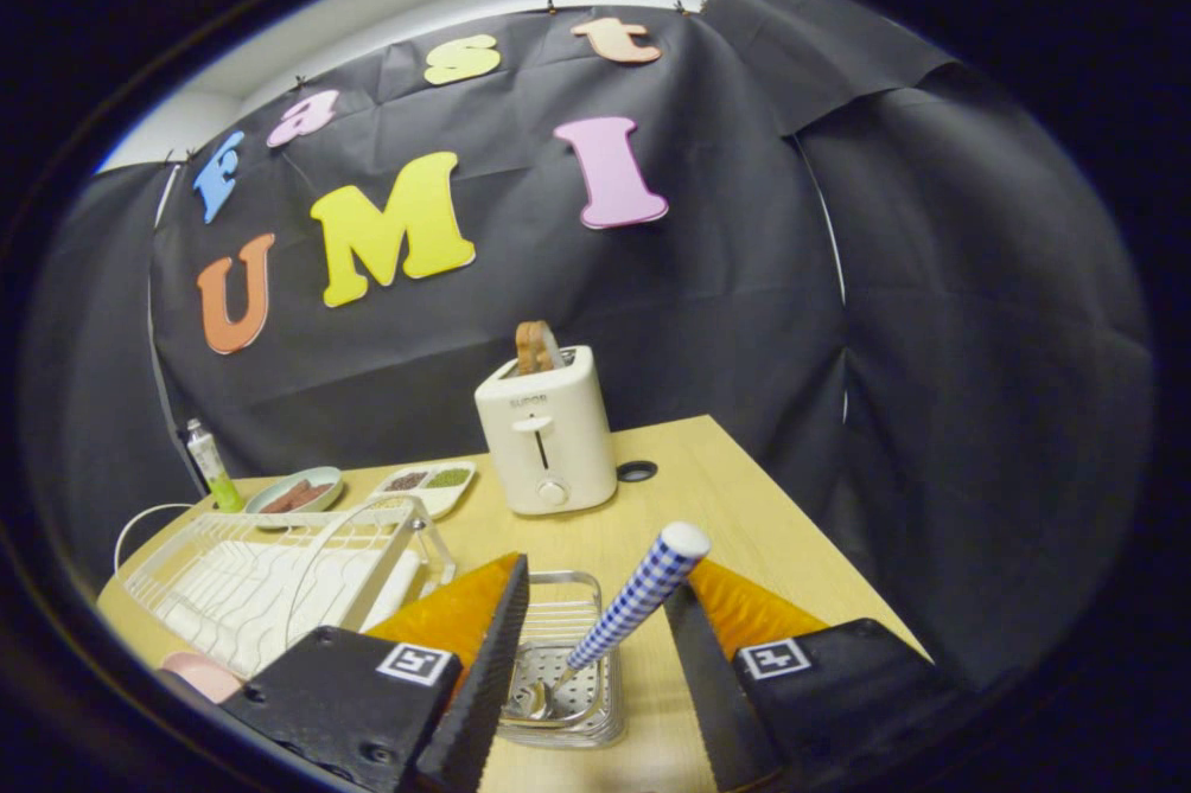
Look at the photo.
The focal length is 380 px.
Verify: width of the cream two-slot toaster at (547, 437) > 26 centimeters? no
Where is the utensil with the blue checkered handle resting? It is resting in the metal basket between the gripper's jaws.
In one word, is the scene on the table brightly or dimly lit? Brightly
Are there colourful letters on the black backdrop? Yes, there are.
